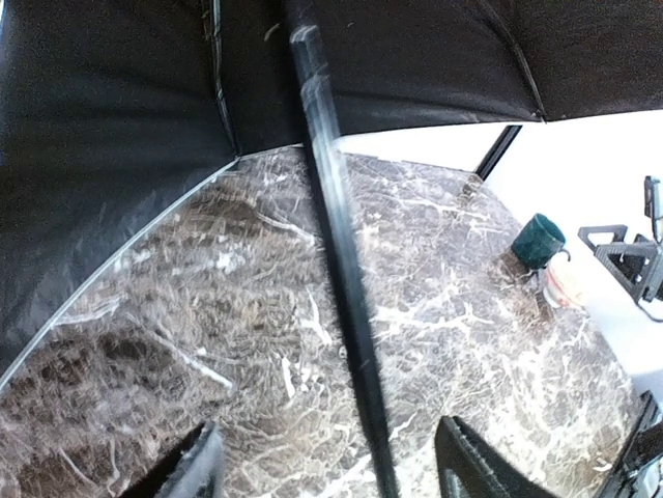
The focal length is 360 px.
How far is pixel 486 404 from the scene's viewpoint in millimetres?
366

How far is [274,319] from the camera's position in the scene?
35.4 cm

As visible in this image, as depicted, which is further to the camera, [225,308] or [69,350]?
[225,308]

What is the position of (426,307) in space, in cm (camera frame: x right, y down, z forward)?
(13.4, 7.4, 44.4)

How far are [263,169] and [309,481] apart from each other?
1.387 ft

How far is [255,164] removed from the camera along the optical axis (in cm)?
52.8

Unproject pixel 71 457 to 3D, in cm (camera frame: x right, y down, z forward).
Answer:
(-19.0, 15.6, 19.1)

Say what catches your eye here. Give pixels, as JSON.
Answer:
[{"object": "shaft", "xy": [342, 270]}]

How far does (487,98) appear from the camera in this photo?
14.18 inches

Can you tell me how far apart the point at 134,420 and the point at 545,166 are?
95.7cm

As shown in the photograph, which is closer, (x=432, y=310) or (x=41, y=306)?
(x=41, y=306)

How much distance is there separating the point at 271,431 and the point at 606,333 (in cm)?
77.8

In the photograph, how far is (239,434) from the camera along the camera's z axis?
261 mm

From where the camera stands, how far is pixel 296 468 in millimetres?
256

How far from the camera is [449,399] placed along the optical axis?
1.165 ft

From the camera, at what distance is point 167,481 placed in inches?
2.31

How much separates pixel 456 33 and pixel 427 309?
335 mm

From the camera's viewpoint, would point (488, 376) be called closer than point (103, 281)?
No
